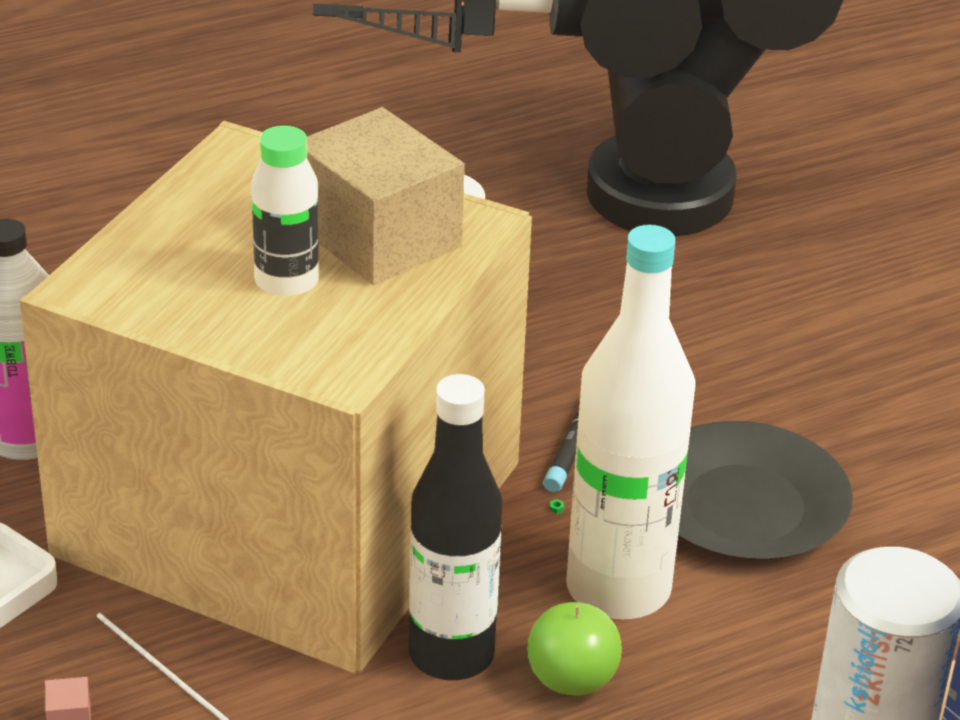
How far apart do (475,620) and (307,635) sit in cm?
12.1

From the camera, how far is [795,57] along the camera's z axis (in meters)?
2.23

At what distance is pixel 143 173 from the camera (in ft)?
6.64

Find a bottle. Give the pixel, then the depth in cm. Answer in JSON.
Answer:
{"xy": [285, 214], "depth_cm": 145.7}

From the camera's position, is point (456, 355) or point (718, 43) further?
point (718, 43)

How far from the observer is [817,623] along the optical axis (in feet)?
5.22

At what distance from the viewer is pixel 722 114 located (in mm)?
1903

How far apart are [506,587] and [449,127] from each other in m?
0.62

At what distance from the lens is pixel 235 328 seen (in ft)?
4.81

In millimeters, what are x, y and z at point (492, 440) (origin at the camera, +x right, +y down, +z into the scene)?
(9, 59, 1648)

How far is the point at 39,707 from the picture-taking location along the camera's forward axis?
1504mm

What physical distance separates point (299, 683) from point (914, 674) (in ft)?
1.71

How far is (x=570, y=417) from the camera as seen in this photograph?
1766mm

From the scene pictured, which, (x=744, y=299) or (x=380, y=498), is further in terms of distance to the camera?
(x=744, y=299)

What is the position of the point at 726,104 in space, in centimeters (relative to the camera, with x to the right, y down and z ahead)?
(21.0, -21.7, 190.9)

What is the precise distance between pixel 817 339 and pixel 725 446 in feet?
0.59

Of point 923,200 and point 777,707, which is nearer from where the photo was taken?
point 777,707

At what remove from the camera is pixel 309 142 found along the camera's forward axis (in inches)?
59.81
